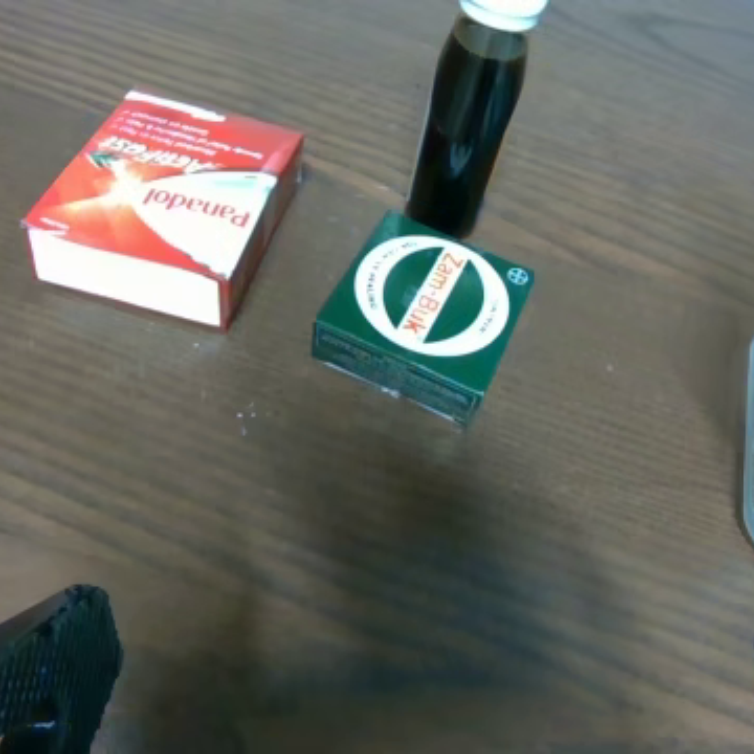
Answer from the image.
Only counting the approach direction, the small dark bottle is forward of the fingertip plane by 189 millimeters.
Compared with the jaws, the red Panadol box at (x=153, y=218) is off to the left.
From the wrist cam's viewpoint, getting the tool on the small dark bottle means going up.
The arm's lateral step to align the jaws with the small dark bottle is 21 millimeters to the right.
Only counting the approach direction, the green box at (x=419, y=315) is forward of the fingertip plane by 151 millimeters.
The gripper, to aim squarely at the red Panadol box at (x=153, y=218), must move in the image up.
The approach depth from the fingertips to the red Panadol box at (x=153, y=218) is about 163 millimeters.
